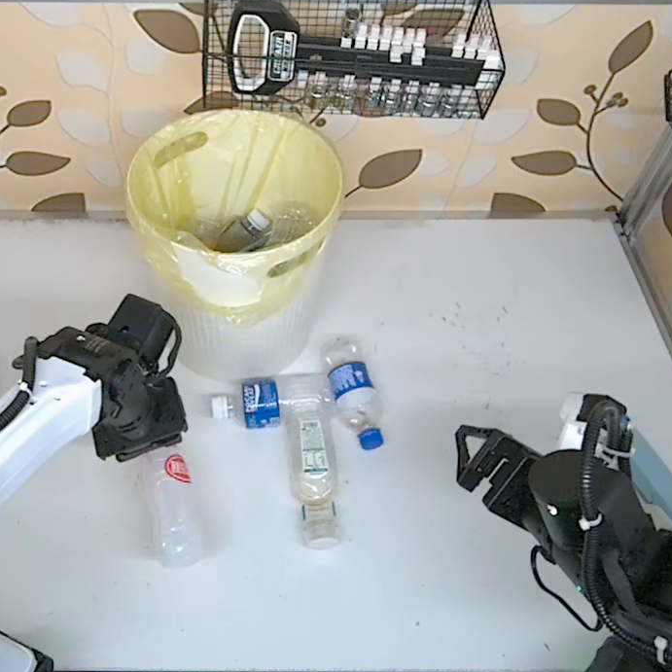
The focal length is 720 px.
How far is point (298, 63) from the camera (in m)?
0.858
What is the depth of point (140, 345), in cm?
68.3
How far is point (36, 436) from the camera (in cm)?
53.2
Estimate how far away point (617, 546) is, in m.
0.530
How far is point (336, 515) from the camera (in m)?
0.875
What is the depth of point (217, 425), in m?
0.950
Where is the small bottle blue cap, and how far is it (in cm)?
(352, 386), 95.5 cm
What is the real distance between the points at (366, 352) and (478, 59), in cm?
41.5
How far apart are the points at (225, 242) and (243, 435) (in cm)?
27.6
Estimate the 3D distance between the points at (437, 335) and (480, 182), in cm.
30.1
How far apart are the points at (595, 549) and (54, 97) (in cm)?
91.2
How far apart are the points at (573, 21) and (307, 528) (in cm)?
76.4
